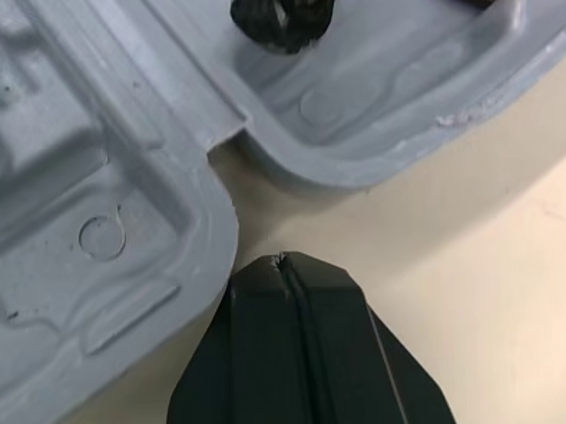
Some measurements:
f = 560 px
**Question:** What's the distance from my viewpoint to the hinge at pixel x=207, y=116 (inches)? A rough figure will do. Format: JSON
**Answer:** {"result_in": 4}

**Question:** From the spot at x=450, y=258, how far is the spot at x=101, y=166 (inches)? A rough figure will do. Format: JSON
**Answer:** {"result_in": 3}

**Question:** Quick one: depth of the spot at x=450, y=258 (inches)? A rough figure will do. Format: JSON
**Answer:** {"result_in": 4}

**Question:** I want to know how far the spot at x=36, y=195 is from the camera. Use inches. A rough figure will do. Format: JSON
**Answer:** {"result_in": 4}

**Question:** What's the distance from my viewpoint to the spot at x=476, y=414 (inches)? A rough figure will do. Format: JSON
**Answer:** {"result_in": 4}

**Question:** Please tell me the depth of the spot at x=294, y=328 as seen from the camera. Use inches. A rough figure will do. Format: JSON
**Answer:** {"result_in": 3}

